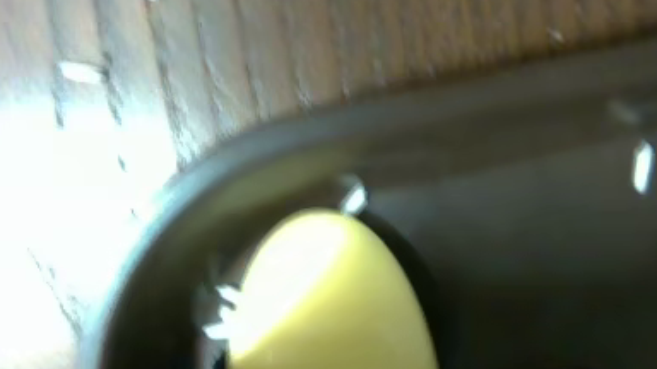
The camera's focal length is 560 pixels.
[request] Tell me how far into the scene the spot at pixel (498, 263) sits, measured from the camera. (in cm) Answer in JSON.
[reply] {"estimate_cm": 9.3}
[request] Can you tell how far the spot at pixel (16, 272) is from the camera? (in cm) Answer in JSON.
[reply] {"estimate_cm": 10.2}
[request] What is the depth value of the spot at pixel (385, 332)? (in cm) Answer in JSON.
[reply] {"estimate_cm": 8.5}
